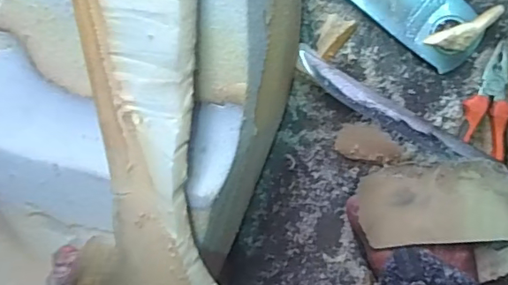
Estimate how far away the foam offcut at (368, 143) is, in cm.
55.8
